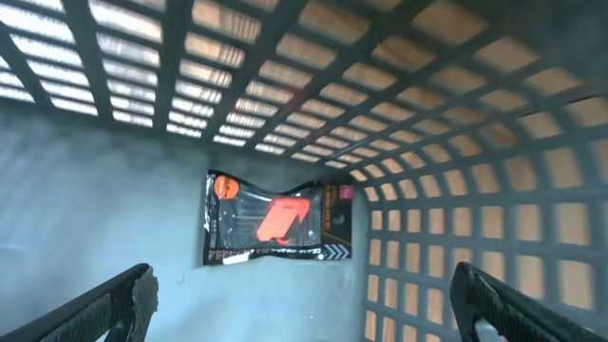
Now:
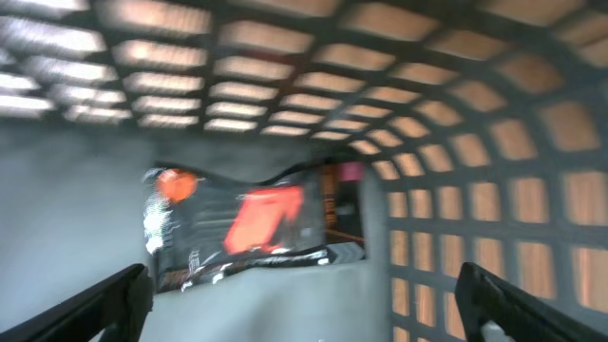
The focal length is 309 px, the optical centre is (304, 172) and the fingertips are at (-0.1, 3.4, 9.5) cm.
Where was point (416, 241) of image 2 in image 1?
[388, 247]
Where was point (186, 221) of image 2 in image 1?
[229, 215]
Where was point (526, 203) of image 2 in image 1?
[461, 225]
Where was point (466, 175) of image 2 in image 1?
[426, 202]
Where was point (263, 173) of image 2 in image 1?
[283, 186]
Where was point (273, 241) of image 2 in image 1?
[287, 236]
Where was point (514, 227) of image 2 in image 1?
[454, 240]
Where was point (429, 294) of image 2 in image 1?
[395, 286]
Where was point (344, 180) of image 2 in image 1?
[340, 198]
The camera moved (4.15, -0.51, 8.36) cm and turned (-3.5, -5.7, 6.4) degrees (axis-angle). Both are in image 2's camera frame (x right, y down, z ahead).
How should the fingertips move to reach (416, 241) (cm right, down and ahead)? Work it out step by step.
In image 1: (388, 247)
Lens distortion: small
Without the rotation = (388, 247) rotated by (3.5, 5.7, -6.4) degrees = (428, 218)
Parallax in y = 218 − 241 = -23 px
Pixels from centre = 218 − 172 = 46 px
Depth = (focal length × move down − pixels from centre × move ahead) / parallax = (309 × (-0.51) − 46 × 8.36) / (-23) = (-157.59 − 384.56) / (-23) = -542.15 / (-23) = 23.6 cm
Right of the camera = (x − centre x) × depth / focal length = (416 − 304) × 23.6 / 309 = 8.6 cm
Down from the camera = (y − centre y) × depth / focal length = (241 − 172) × 23.6 / 309 = 5.3 cm
From the fingertips = (right, down, depth) − fingertips = (8.6, 5.3, 23.6) − (-0.1, 3.4, 9.5) = (8.7, 1.9, 14.1) cm
Is that point where the fingertips would close? no
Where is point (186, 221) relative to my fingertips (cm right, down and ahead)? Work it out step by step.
In image 1: (229, 215)
Lens distortion: small
Without the rotation = (229, 215) rotated by (3.5, 5.7, -6.4) degrees = (265, 201)
Parallax in x = 265 − 186 = 79 px
Pixels from centre = 265 − 304 = -39 px
Depth = (focal length × move right − pixels from centre × move ahead) / parallax = (309 × 4.15 − (-39) × 8.36) / 79 = (1282.35 − (-326.04)) / 79 = 1608.39 / 79 = 20.4 cm
Right of the camera = (x − centre x) × depth / focal length = (186 − 304) × 20.4 / 309 = -7.8 cm
Down from the camera = (y − centre y) × depth / focal length = (221 − 172) × 20.4 / 309 = 3.2 cm
From the fingertips = (right, down, depth) − fingertips = (-7.8, 3.2, 20.4) − (-0.1, 3.4, 9.5) = (-7.7, -0.2, 10.9) cm
Is that point where the fingertips would close? no
